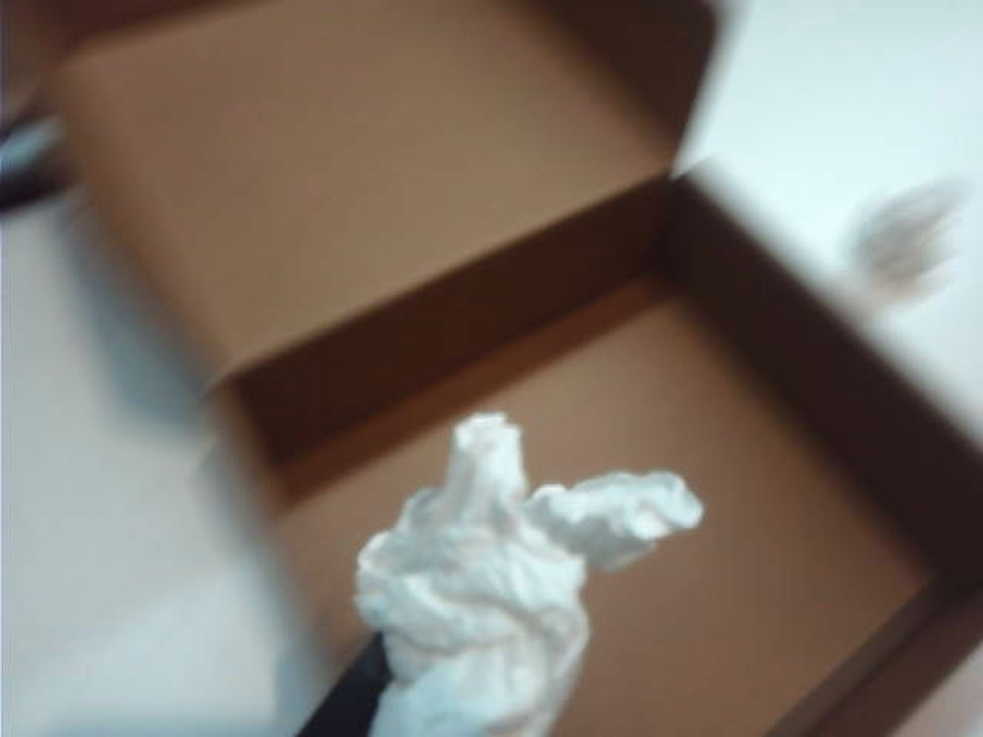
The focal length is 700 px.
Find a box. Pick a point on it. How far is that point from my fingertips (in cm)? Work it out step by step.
Where the fingertips would meet: pixel (436, 649), depth ≈ 9.5 cm
Box: pixel (404, 218), depth ≈ 25.7 cm
Forward = object depth - fingertip depth = 25.7 - 9.5 = 16.2 cm
Right of the fingertips ≈ -2.8 cm
Down from the fingertips ≈ -9.4 cm
Distance = sqrt(forward^2 + right^2 + down^2) = sqrt(16.2^2 + (-2.8)^2 + (-9.4)^2) = 18.9 cm
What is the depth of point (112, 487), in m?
0.26
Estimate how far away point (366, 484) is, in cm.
26.6
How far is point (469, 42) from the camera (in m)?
0.31
